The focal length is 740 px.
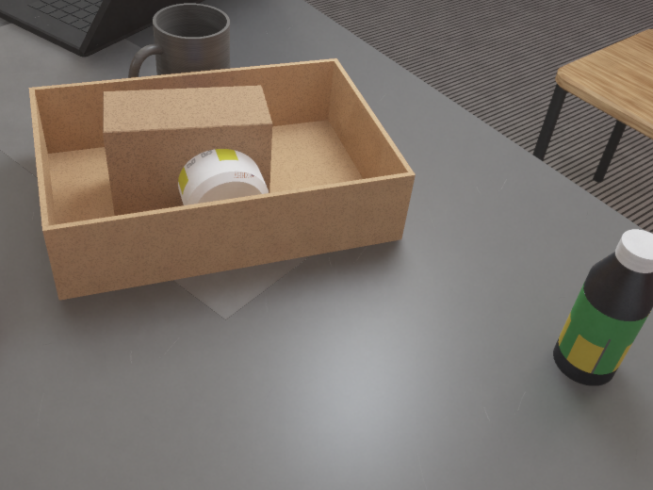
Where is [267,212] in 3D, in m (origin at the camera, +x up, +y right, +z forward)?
(0.026, -0.048, 0.598)

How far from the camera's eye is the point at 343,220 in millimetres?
634

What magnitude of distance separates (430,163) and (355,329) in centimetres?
24.6

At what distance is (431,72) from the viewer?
2479mm

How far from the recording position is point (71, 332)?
56.6 centimetres

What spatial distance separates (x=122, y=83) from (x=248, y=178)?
0.588ft

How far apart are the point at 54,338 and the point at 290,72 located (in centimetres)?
35.3

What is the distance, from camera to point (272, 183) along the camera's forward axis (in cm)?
71.5

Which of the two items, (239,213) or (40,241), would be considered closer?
(239,213)

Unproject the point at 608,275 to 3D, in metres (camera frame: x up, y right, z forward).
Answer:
(-0.021, 0.197, 0.514)

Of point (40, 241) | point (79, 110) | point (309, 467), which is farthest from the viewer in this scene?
point (79, 110)

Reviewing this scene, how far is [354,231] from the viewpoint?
647 mm

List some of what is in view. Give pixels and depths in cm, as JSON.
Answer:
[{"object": "laptop", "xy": [129, 4], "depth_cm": 82.0}, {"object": "bottle", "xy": [611, 310], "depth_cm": 51.7}, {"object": "box", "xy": [177, 136], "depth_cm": 60.9}]

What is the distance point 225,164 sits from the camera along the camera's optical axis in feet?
2.01

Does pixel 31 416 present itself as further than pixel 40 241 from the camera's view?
No

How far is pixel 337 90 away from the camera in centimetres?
75.9

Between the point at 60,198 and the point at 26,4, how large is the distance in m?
0.38

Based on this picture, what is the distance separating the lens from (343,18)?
271.5 centimetres
